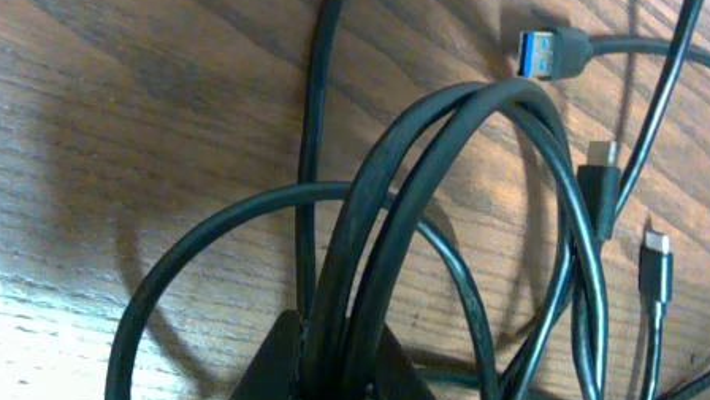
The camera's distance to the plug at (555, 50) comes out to 0.151 meters.
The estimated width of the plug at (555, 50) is 0.014 meters.
